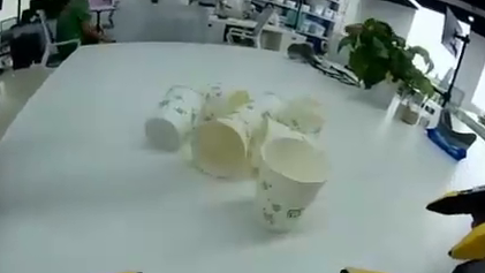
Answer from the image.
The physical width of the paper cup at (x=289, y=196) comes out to 5.8 centimetres.
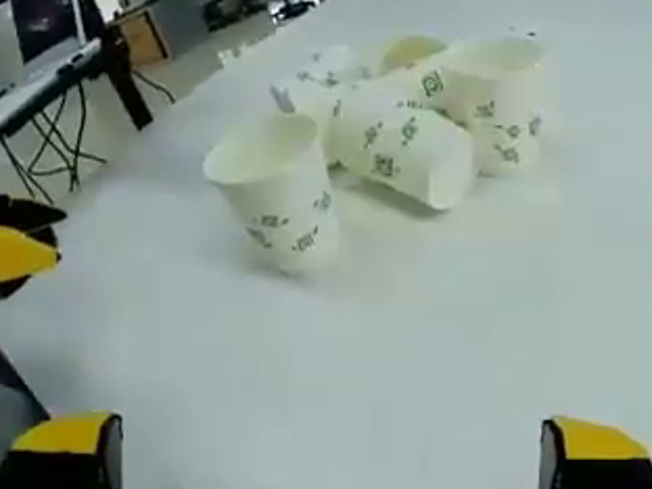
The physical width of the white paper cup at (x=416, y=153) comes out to 5.3 centimetres.
